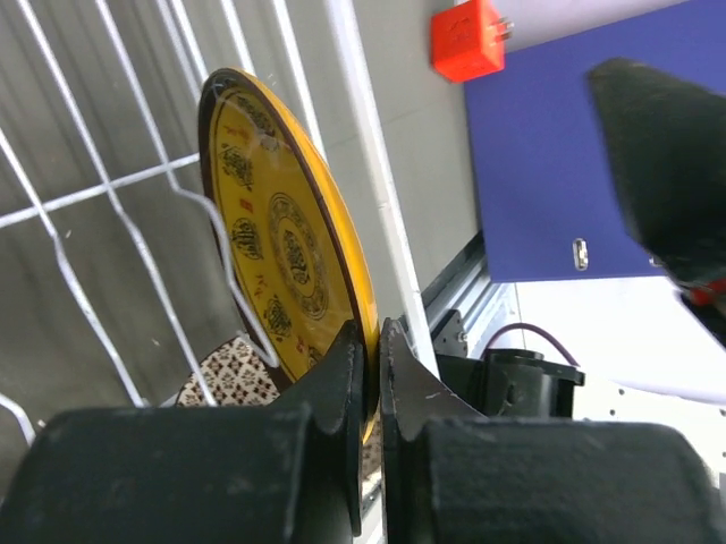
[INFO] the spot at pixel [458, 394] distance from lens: 16.5 in
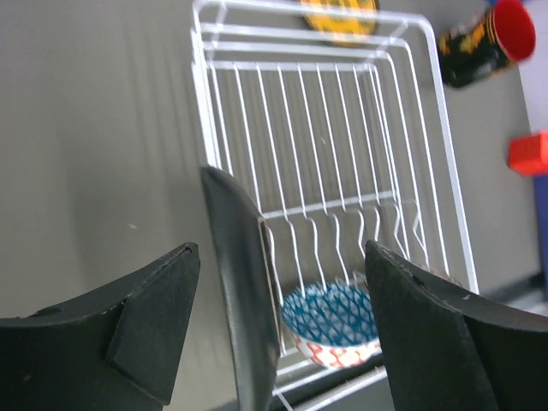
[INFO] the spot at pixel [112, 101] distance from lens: 14.6 in
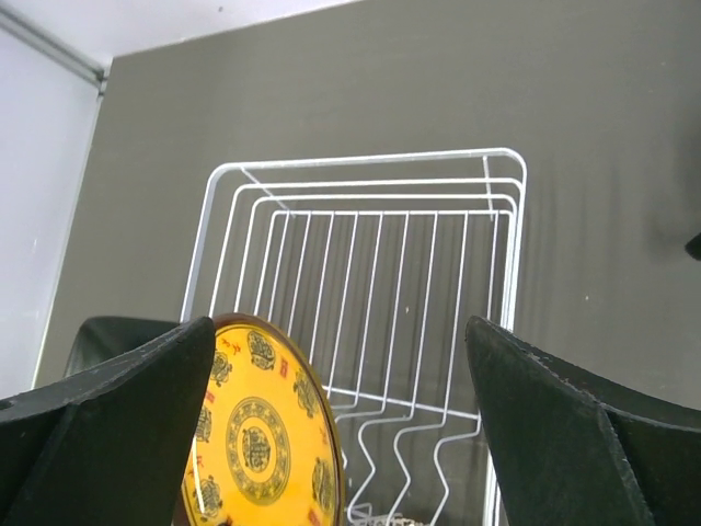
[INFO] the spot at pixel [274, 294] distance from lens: 20.3 in
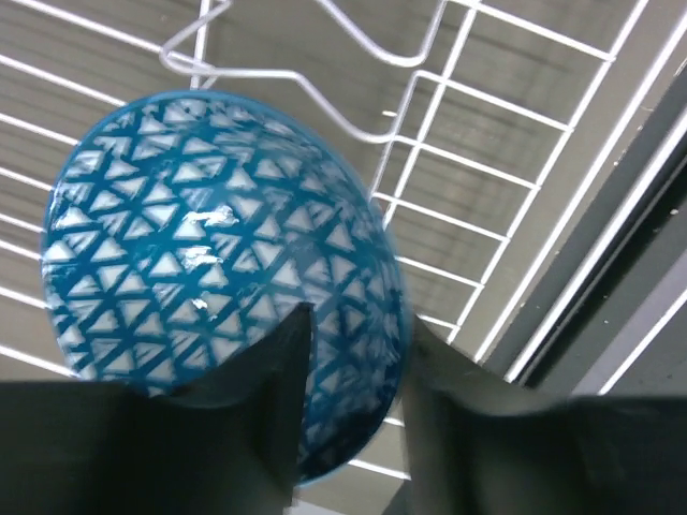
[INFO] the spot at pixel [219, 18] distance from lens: 8.0 in
